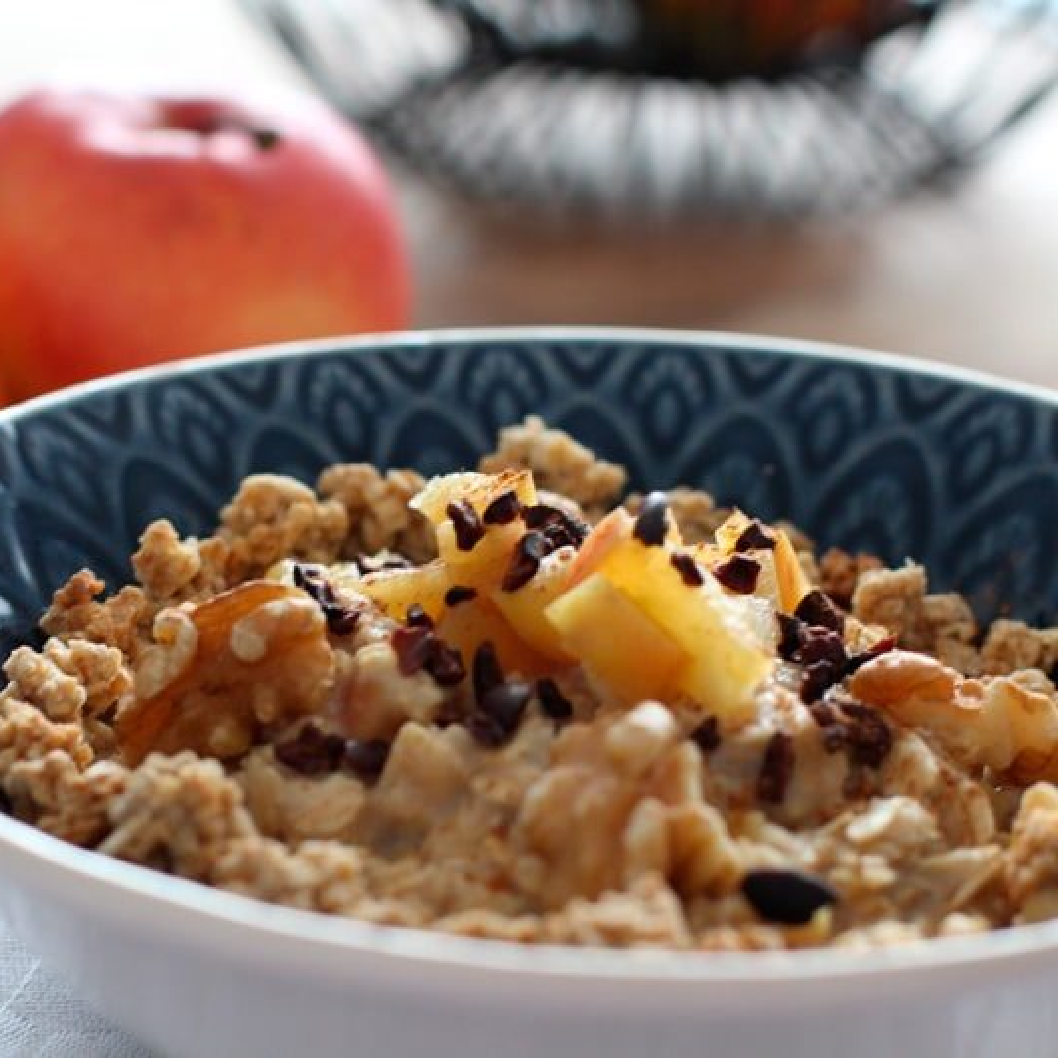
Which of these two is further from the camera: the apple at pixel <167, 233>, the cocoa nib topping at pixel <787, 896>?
The apple.
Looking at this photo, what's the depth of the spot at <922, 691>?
35.8 cm.
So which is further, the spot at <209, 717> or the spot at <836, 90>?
The spot at <836, 90>.
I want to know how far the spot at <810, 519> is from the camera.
42.6 cm.
